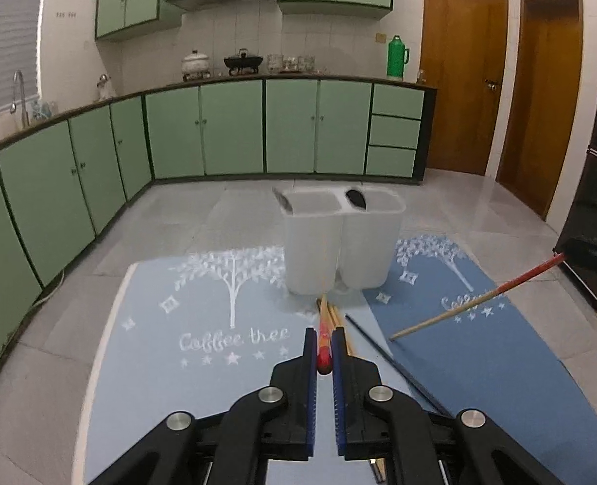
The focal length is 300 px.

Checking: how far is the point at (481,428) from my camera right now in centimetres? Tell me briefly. 5.2 cm or so.
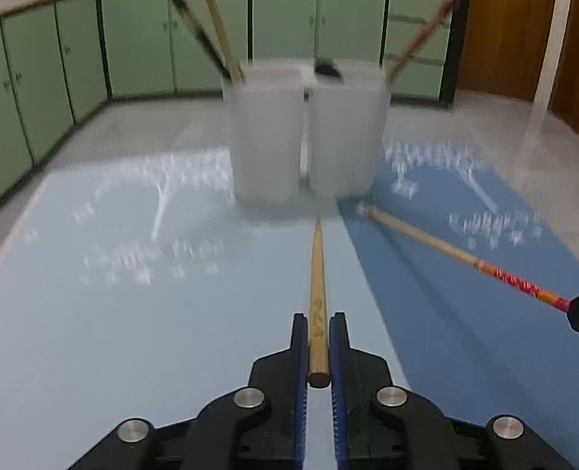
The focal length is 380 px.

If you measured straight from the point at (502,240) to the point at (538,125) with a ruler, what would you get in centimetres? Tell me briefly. My estimate is 234.0 cm.
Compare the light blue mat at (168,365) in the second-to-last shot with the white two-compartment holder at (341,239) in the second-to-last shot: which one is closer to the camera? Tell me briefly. Pretty sure it's the light blue mat.
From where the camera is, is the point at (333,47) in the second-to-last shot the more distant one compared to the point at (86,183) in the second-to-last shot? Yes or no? yes
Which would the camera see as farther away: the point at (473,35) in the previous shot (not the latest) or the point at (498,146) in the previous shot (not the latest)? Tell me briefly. The point at (498,146) in the previous shot (not the latest) is further.
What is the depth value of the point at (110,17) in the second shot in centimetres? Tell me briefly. It's roughly 179.3 cm from the lens.
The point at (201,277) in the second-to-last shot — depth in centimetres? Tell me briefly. It's 42.5 cm away.
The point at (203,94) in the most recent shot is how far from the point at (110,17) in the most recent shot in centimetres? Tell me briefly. It's about 79.0 cm.
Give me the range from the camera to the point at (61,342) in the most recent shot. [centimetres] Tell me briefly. It's 23.5 cm away.
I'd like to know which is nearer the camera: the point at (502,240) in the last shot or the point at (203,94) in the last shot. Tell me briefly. Closer: the point at (502,240) in the last shot
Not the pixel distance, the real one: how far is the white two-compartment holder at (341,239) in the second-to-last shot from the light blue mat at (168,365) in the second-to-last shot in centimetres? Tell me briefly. They're about 25.5 cm apart.
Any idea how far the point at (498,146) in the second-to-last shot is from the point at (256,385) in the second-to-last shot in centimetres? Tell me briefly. ~310.3 cm
